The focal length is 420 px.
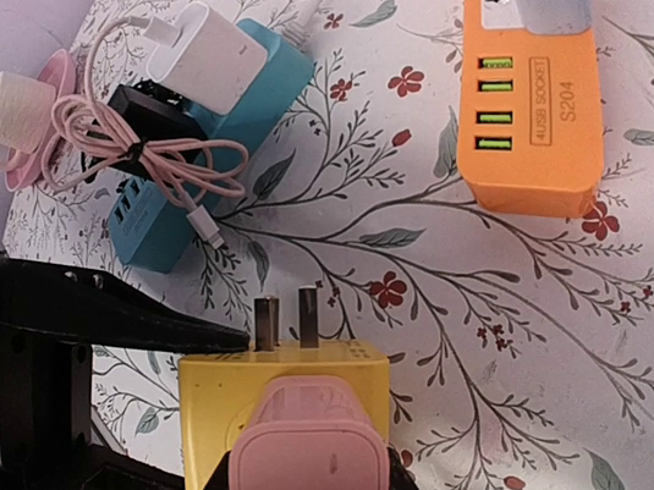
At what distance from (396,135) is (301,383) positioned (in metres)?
0.122

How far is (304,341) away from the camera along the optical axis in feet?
0.434

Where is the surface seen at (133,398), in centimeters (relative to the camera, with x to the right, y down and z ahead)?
(-13.0, 10.4, 24.8)

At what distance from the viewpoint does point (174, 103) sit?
221 millimetres

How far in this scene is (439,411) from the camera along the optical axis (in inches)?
5.82

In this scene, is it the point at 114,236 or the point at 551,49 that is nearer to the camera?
the point at 551,49

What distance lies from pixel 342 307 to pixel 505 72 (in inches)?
4.51

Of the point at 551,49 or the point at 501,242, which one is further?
the point at 501,242

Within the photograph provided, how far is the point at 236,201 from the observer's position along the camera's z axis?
226 millimetres

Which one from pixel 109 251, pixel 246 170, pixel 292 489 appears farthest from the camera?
pixel 109 251

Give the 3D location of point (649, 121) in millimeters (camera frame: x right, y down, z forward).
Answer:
(123, -47, 121)

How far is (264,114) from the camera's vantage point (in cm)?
21.1

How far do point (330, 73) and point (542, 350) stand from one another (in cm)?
16.5

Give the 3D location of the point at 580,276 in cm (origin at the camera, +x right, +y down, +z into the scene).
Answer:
(9.0, 1.1, 13.0)

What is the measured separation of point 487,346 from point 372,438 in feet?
0.298

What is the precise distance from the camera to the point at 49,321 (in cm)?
10.4

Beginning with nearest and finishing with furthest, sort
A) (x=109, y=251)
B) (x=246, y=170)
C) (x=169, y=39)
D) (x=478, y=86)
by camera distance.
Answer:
(x=478, y=86), (x=169, y=39), (x=246, y=170), (x=109, y=251)

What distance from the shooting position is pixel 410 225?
0.169 metres

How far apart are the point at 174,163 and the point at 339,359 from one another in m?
0.121

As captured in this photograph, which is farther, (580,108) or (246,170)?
(246,170)

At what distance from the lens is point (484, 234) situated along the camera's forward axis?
0.498 ft

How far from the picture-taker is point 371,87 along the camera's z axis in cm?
19.2

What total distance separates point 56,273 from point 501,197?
0.145 m
